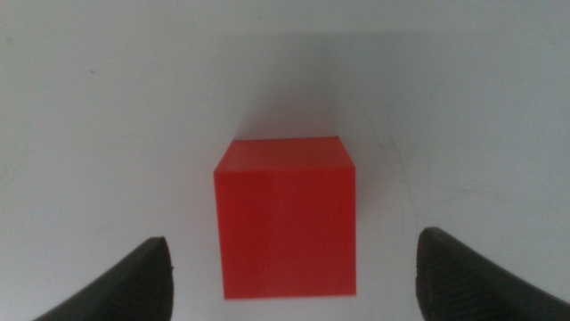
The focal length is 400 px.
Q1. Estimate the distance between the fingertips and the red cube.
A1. 27mm

